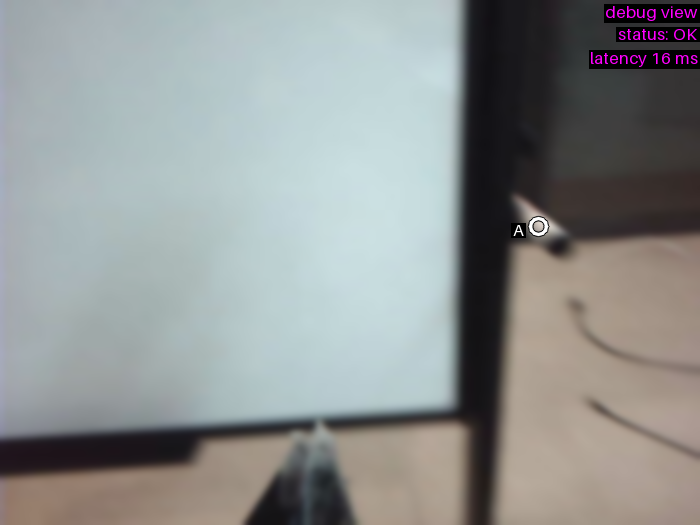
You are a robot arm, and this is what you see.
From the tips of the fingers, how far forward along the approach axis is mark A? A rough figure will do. The approach depth from the fingertips to mark A is about 210 mm.
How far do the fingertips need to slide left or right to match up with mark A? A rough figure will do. The off-center distance of mark A from the gripper centerline is 116 mm right.
